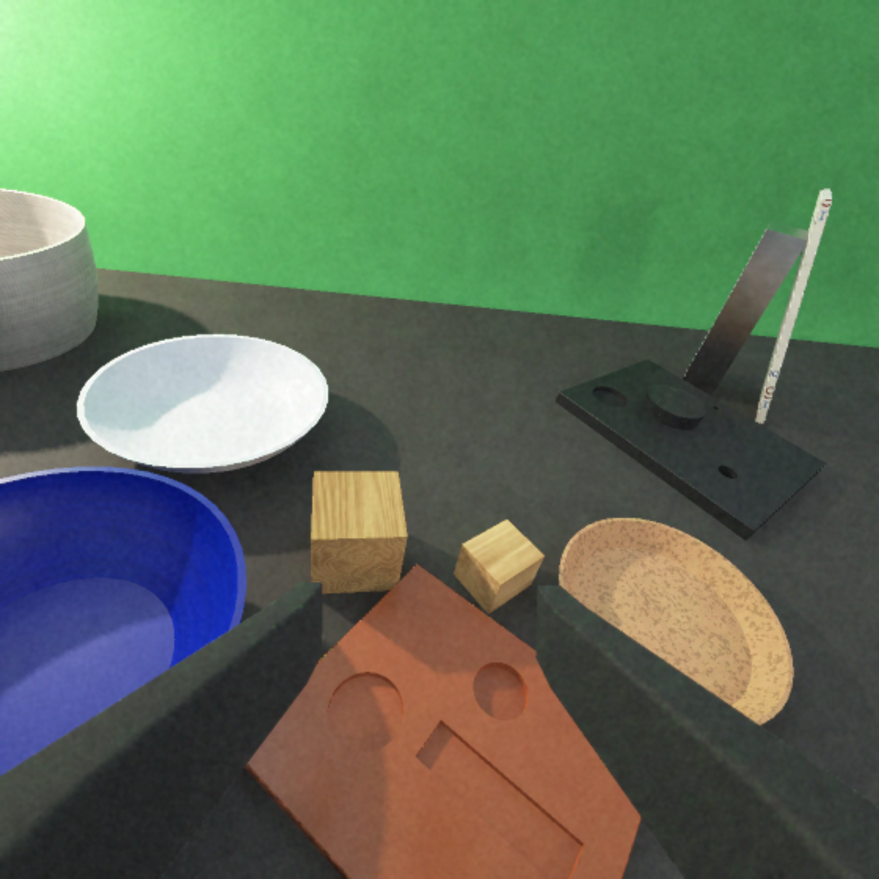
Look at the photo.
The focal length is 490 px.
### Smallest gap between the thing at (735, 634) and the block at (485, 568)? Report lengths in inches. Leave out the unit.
0.4

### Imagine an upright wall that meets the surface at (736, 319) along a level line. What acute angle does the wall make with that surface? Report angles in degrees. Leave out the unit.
0

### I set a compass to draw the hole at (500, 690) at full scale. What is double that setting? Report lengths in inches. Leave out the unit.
1.0

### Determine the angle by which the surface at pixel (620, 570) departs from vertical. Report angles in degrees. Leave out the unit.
90

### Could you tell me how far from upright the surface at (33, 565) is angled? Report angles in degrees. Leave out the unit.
47

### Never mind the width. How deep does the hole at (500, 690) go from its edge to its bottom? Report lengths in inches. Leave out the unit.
0.2

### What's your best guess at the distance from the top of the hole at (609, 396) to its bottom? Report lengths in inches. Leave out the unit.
0.2

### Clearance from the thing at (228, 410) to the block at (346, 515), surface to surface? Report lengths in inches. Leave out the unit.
1.5

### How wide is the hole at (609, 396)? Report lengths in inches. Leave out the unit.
1.2

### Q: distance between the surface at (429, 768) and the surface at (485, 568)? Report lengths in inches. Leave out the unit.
3.4

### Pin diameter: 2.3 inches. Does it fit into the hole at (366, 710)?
No

